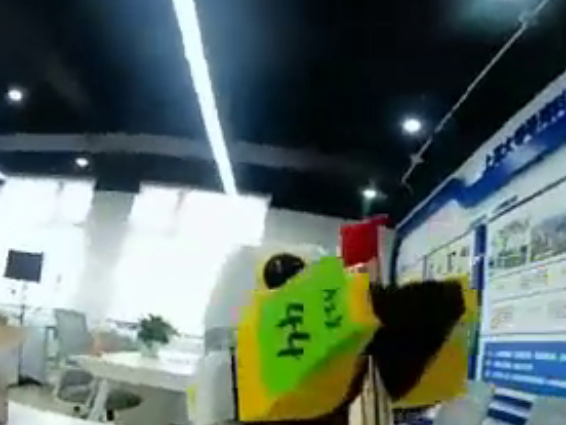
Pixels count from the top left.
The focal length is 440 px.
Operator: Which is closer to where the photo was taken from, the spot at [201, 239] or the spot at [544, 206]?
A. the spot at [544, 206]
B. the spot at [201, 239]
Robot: A. the spot at [544, 206]
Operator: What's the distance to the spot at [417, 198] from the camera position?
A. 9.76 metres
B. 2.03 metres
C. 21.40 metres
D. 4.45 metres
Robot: D. 4.45 metres
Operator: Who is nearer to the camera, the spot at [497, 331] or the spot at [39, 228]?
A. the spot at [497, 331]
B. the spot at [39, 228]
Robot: A. the spot at [497, 331]
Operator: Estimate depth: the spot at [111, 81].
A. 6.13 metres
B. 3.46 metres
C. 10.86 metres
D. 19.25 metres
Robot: B. 3.46 metres
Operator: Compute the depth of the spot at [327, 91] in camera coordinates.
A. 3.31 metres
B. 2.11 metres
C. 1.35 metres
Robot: A. 3.31 metres
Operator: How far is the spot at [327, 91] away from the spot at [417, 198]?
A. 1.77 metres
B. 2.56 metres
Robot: A. 1.77 metres
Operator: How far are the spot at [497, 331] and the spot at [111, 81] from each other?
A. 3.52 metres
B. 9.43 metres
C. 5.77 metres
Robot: A. 3.52 metres
